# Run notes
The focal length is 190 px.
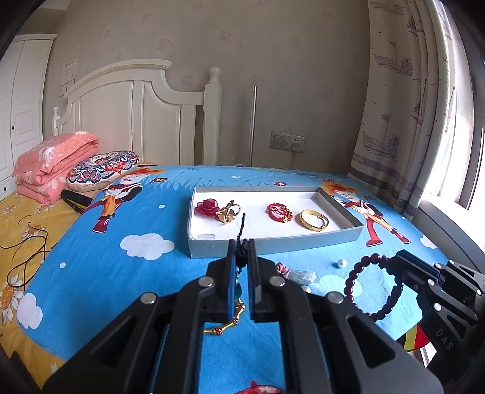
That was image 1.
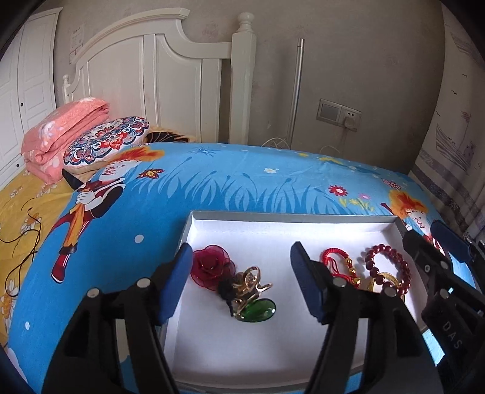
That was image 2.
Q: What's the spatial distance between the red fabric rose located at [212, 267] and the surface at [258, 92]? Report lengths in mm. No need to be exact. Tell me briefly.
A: Around 682 millimeters.
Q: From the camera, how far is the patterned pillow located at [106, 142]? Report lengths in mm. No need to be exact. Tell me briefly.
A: I'd say 456 millimeters.
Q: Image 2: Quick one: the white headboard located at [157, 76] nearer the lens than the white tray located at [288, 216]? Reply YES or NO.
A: NO.
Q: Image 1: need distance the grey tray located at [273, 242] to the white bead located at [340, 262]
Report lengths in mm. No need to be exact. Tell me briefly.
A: Roughly 107 millimeters in a straight line.
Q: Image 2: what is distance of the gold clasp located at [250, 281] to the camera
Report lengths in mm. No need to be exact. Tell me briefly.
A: Somewhere near 144 millimeters.
